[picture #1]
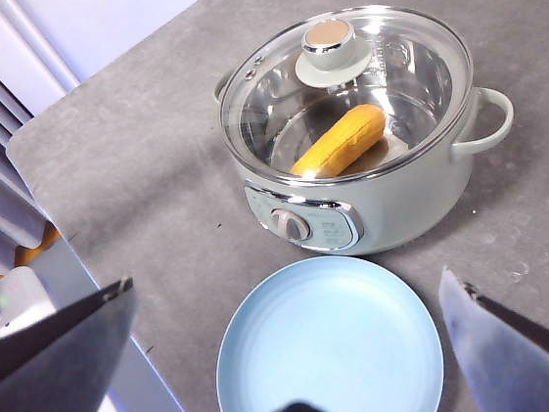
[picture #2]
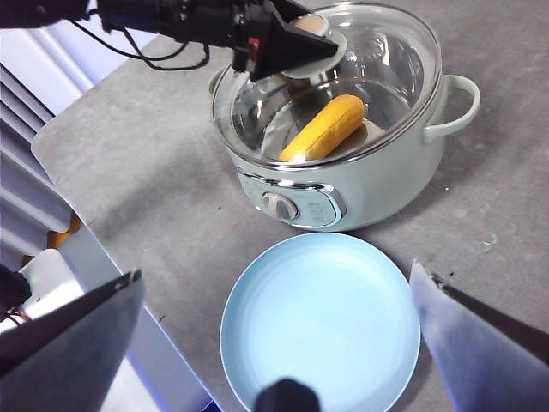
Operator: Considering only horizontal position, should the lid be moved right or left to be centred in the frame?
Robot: left
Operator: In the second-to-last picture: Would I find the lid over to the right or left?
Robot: right
